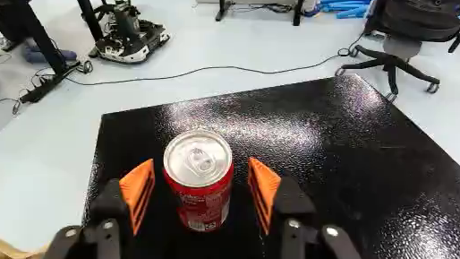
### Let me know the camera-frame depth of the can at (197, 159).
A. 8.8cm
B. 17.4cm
B.

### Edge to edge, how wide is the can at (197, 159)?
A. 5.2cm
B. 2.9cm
A.

